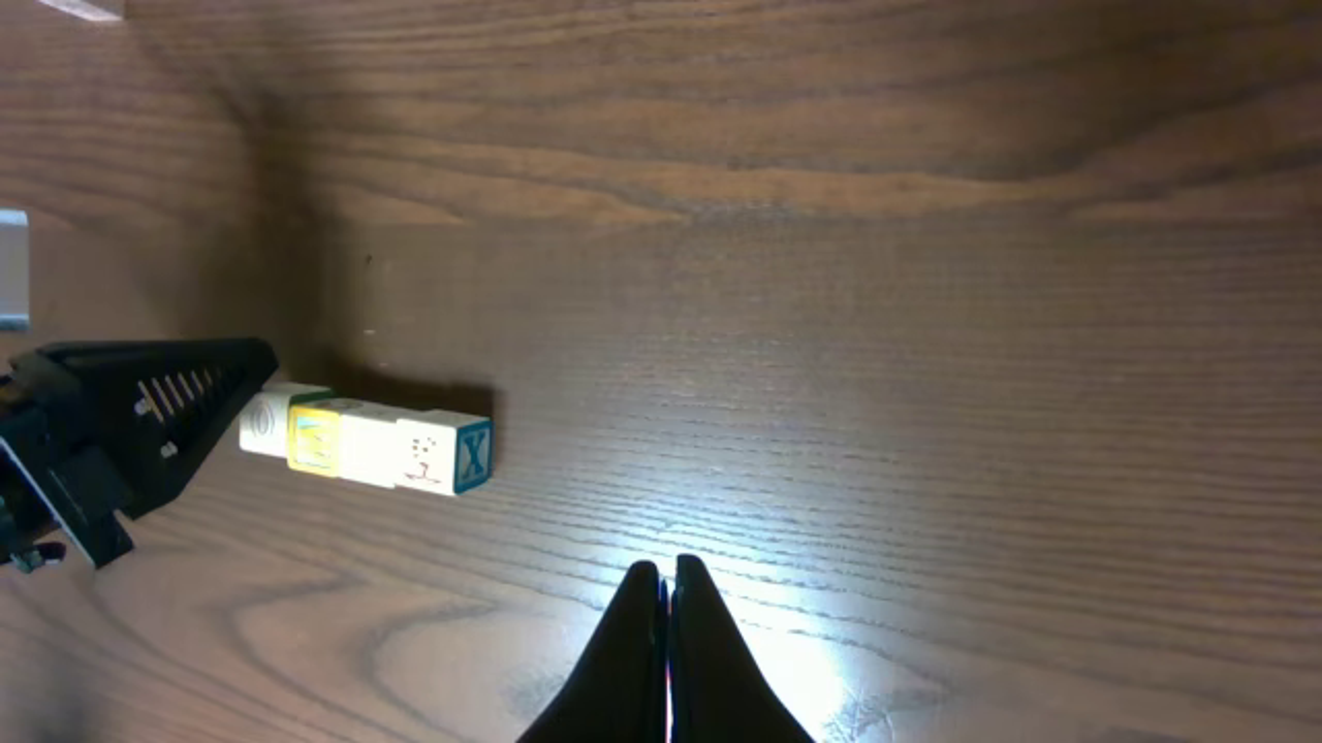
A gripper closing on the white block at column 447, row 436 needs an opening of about 0.04m.
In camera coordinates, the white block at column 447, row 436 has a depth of 0.28m.
